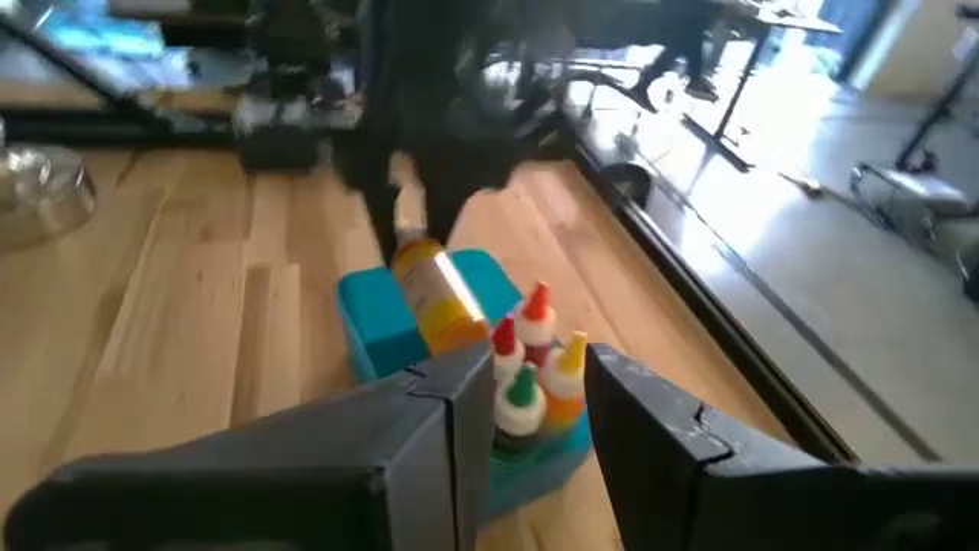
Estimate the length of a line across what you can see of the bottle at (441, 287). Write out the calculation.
Physical span ~ 3.3 cm
Edge pixels: (408, 305), (461, 278)
Span in pixels = sqrt((461 - 408)**2 + (305 - 278)**2) = 59 px
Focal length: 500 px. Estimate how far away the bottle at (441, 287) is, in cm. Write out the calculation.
Distance from the camera = focal length * physical span / span in pixels = 500 * 3.3 / 59 = 28.0 cm
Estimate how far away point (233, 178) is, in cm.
54.1
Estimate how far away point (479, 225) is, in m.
0.546
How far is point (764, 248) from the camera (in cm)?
224.8
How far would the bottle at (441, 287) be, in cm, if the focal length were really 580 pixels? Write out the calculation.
Distance from the camera = focal length * physical span / span in pixels = 580 * 3.3 / 59 = 32.4 cm
